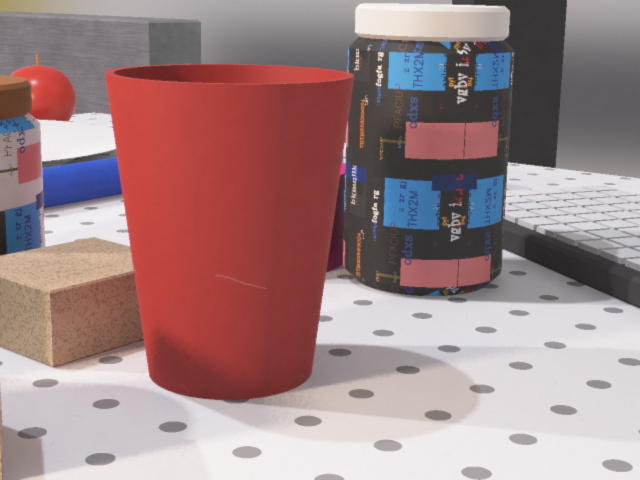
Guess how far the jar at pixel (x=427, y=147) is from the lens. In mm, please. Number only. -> 481
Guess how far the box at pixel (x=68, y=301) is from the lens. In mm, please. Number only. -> 400
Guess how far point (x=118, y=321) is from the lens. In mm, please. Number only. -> 421
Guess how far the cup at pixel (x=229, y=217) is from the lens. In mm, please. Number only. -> 350
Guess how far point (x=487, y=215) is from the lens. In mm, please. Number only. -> 499
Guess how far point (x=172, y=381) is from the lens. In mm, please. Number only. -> 377
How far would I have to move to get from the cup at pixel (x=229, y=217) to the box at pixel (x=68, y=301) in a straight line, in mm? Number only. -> 87
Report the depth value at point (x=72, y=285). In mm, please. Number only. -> 401
